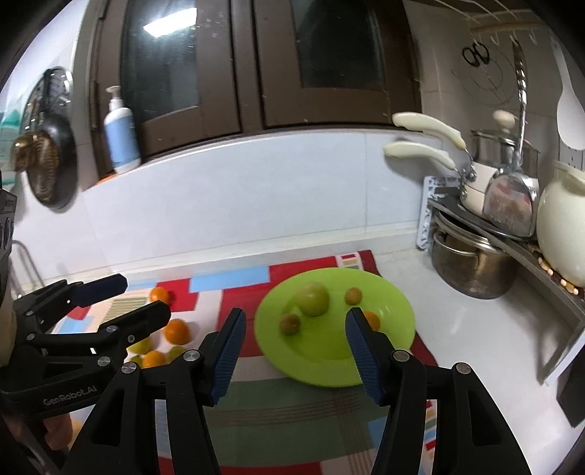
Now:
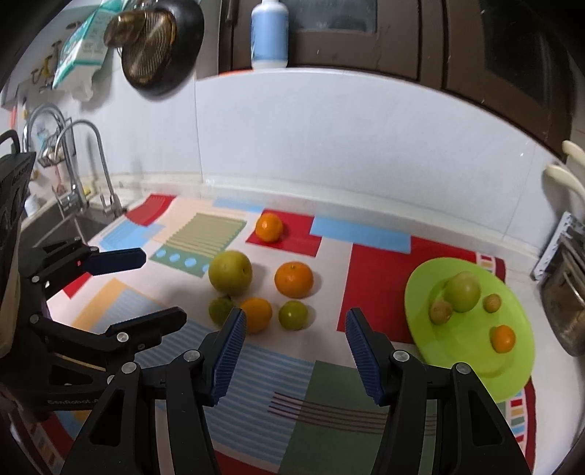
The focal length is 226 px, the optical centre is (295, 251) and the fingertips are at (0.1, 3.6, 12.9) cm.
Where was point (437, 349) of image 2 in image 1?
[290, 357]
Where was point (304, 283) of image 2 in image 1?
[181, 333]
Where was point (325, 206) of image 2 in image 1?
[197, 266]
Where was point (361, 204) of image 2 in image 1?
[222, 255]
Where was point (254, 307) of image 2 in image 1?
[152, 357]
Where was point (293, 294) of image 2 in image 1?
[178, 342]
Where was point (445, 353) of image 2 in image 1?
[299, 358]
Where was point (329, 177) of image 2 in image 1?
[192, 243]
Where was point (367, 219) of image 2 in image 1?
[231, 265]
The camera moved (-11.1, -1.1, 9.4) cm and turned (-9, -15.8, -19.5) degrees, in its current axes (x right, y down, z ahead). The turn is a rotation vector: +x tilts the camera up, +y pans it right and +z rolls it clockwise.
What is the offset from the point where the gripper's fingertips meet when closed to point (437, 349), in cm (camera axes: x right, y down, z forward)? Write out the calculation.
Match in image 1: (290, 357)
Lens distortion: too large to triangulate
Estimated depth ≈ 17.8 cm
Right of the camera ≈ 14.2 cm
Down from the camera ≈ 9.8 cm
Offset = (right, down, depth) − fingertips = (14.2, 9.8, 17.8) − (0.1, 3.6, 12.9) = (14.1, 6.2, 4.9) cm
Between the fingers? no
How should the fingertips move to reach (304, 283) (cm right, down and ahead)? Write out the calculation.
Match in image 1: (181, 333)
Lens distortion: too large to triangulate
Estimated depth ≈ 23.2 cm
Right of the camera = (x − centre x) × depth / focal length = (304 − 295) × 23.2 / 226 = 0.9 cm
Down from the camera = (y − centre y) × depth / focal length = (283 − 251) × 23.2 / 226 = 3.3 cm
Offset = (right, down, depth) − fingertips = (0.9, 3.3, 23.2) − (0.1, 3.6, 12.9) = (0.8, -0.3, 10.3) cm
Between the fingers? no
